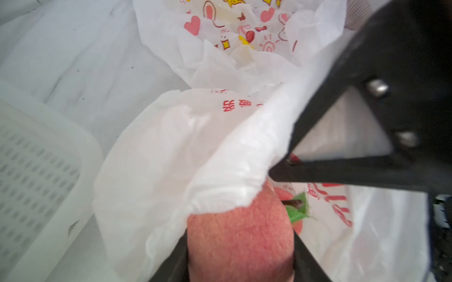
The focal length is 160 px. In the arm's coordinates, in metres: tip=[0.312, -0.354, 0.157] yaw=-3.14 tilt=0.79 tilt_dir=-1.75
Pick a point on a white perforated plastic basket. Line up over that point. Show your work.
White perforated plastic basket: pixel (50, 155)
Where the gripper would land: (233, 231)
Error right in the image ≈ -0.210 m
Error up in the image ≈ 0.065 m
Image right, in the arm's axes = (cos(yaw), sin(yaw)) = (cos(-3.14), sin(-3.14)) = (-1.000, -0.002)
Image up, in the arm's axes = (-sin(yaw), cos(yaw)) = (0.002, -1.000)
Move = error right × image right + error up × image up = -0.210 × (-1.000, -0.002) + 0.065 × (0.002, -1.000) = (0.210, -0.065) m
New position = tip + move = (0.312, -0.354) + (0.210, -0.065) = (0.522, -0.419) m
Length of the move = √(0.210² + (-0.065)²) = 0.220 m
Lined up to begin with (within 0.02 m)? 0.220 ≥ 0.02, so no
